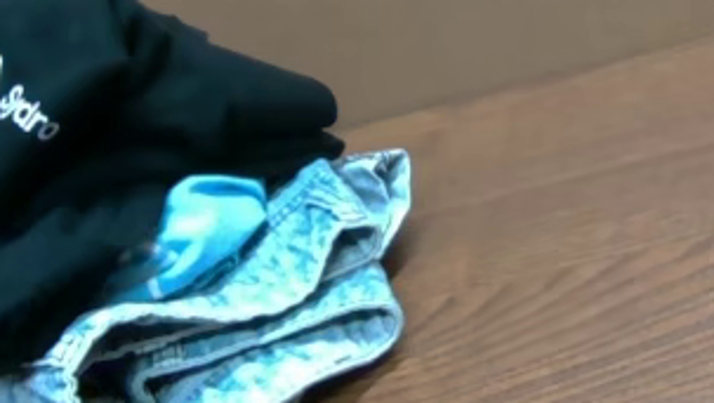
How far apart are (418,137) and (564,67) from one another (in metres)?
0.13

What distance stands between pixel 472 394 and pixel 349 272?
0.08 metres

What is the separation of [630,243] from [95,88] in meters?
0.27

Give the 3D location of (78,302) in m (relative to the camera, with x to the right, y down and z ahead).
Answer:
(-0.107, 0.040, 0.325)

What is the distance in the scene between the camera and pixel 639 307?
34.7cm

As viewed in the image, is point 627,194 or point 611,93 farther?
point 611,93

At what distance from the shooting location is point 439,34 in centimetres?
60.2

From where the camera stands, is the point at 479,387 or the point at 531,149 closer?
the point at 479,387

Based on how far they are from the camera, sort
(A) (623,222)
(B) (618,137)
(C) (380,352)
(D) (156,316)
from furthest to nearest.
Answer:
(B) (618,137) > (A) (623,222) > (C) (380,352) > (D) (156,316)

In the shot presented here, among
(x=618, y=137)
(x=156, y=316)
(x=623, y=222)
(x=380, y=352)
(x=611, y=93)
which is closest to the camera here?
(x=156, y=316)

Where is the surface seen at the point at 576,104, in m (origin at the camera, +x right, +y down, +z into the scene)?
(0.162, -0.071, 0.546)

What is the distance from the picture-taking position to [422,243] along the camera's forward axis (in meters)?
0.46

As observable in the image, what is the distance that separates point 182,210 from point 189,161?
2.6 cm

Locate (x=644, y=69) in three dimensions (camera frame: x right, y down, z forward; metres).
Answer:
(0.220, -0.101, 0.558)

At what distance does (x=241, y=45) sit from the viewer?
63.1 cm

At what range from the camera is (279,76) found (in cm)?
42.0

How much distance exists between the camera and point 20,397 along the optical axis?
12.24 inches

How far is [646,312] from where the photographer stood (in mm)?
342

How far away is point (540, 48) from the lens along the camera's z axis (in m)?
0.59

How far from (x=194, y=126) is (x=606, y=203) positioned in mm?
228

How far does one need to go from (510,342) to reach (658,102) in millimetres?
243

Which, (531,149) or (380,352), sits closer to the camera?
(380,352)

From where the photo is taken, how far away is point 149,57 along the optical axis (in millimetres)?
369
